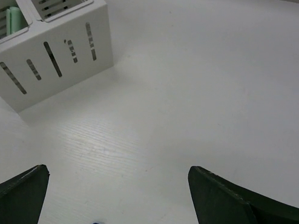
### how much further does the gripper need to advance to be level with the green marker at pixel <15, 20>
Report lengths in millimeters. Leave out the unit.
258

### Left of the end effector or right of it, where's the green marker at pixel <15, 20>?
left

